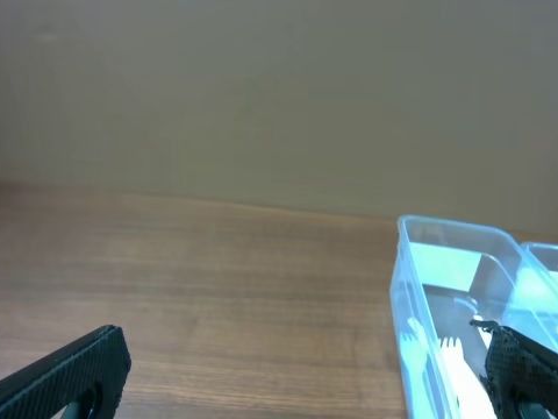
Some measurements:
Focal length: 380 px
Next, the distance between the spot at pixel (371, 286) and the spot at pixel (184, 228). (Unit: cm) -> 28 cm.
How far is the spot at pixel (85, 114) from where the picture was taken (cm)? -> 60 cm.
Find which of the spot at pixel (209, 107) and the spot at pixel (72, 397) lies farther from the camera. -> The spot at pixel (209, 107).
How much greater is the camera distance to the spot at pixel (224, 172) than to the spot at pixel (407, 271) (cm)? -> 27 cm.
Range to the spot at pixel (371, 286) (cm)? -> 47 cm.
